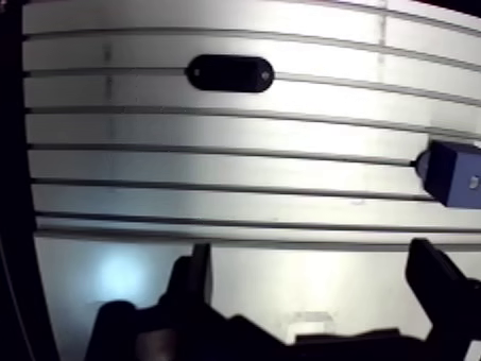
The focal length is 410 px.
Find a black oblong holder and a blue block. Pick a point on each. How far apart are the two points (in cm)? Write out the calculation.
Black oblong holder: at (230, 73), depth ≈ 46.7 cm
Blue block: at (461, 175), depth ≈ 46.5 cm
Difference in the image plane ≈ 31.7 cm
Depth difference = 46.7 - 46.5 = 0.2 cm
Straight-line distance = √(difference in the image plane² + depth difference²) = √(31.7² + 0.2²) = 31.7 cm
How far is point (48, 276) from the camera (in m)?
0.56
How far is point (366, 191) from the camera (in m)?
0.54
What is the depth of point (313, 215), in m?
0.55
